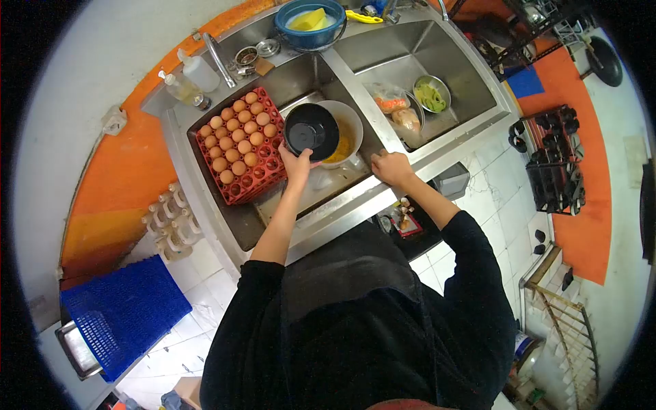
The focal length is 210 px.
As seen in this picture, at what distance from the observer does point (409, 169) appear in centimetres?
48.9

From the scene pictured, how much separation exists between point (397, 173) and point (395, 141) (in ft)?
0.413

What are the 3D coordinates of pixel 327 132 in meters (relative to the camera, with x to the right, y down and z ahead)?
(-0.021, -0.203, 0.519)

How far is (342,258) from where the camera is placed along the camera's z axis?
0.453 metres

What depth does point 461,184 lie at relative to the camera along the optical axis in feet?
4.210

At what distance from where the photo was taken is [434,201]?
1.387ft

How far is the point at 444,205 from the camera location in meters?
0.411

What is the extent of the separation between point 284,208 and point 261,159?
0.780ft

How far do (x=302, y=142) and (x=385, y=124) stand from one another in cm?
23.6

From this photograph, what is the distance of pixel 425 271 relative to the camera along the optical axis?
4.677 feet

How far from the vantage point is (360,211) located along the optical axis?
54.6cm

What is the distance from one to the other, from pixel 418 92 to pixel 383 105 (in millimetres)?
290

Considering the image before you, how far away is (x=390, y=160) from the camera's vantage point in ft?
1.608

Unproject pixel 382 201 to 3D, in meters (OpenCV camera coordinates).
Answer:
(0.122, -0.027, 0.547)

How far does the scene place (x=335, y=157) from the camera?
0.818 metres

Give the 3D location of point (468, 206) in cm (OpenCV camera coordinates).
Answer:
(106.5, -3.6, 144.3)
